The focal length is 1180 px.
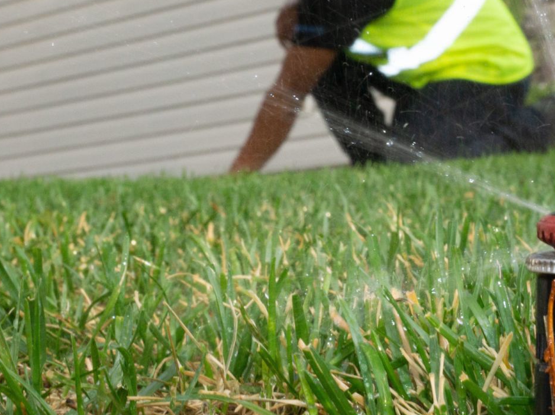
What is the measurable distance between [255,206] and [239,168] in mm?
2415

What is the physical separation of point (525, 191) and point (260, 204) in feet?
2.27

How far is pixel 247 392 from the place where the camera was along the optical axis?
1378 millimetres

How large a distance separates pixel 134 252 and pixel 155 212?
32.3 inches

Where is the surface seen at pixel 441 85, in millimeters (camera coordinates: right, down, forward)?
(361, -271, 2651)

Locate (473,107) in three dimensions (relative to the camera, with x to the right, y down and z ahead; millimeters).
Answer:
(473, -244, 2909)

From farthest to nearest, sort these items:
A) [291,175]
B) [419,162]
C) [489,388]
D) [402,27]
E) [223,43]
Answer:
[223,43] > [291,175] > [419,162] > [402,27] > [489,388]

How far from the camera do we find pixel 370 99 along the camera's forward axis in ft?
9.21

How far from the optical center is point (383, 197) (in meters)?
3.14

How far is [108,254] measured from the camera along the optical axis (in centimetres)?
202

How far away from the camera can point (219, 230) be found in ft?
8.97

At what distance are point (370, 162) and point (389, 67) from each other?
7.43 ft

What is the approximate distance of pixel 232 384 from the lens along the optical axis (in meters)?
1.38

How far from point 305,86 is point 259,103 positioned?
4.56 m

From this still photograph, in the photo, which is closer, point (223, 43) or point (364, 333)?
point (364, 333)

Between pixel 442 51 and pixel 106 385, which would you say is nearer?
pixel 106 385

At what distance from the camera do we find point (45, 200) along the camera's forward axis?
12.0ft

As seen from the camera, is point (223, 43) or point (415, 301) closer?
point (415, 301)

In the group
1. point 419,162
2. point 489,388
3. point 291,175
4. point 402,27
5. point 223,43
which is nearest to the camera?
point 489,388

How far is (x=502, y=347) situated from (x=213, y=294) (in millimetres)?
514

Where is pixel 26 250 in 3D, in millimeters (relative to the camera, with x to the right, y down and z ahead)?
(-500, 87, 2326)

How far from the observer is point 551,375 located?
3.36ft

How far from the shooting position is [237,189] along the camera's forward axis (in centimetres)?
374
